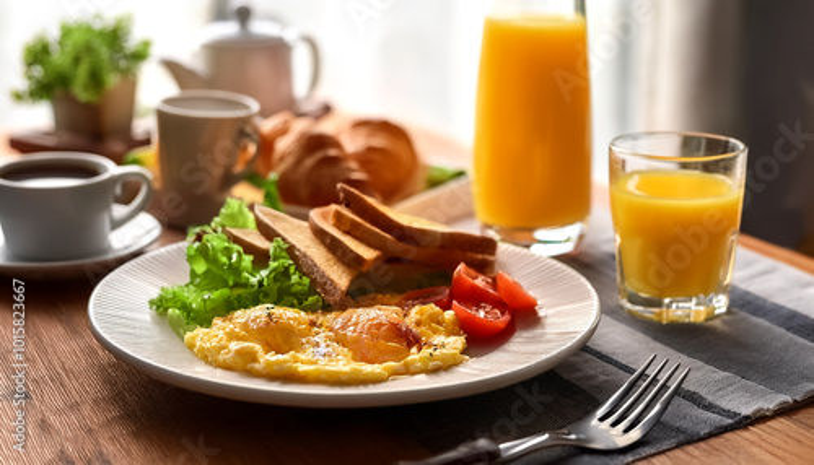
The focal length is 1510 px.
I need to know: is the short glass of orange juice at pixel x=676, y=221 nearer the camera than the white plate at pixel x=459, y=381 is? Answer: no
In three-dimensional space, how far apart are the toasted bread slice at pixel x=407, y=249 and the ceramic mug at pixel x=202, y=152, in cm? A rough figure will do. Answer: It comes to 23 cm.
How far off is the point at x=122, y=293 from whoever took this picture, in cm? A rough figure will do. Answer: About 90 cm from the camera.
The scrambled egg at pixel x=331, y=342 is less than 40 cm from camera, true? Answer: no
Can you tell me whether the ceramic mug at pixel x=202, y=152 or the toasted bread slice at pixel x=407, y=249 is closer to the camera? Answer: Should be the toasted bread slice.
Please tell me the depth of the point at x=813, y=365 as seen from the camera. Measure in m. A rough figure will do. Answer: 0.86 m, roughly.
